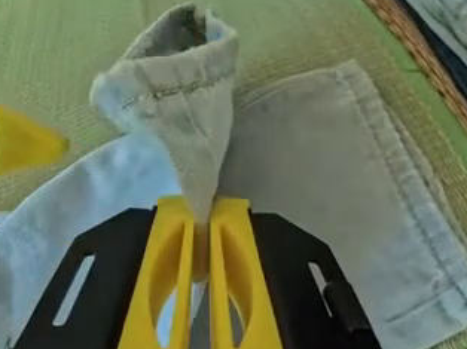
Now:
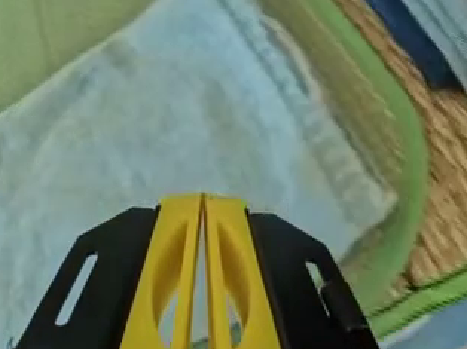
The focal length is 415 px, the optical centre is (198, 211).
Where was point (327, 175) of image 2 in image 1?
[442, 265]
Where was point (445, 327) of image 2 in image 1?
out of view
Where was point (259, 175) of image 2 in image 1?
[382, 256]
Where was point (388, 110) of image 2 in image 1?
out of view
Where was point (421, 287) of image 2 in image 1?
out of view
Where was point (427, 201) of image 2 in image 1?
out of view
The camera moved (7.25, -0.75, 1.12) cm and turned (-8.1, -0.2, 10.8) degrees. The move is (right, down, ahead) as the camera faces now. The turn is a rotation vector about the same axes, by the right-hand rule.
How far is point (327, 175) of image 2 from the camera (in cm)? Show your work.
Match in image 1: (442, 265)
Lens distortion: too large to triangulate
Depth ≈ 19.0 cm
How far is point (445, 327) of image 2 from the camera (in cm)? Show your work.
Match in image 1: out of view, so can't triangulate
Depth ≈ 17.3 cm
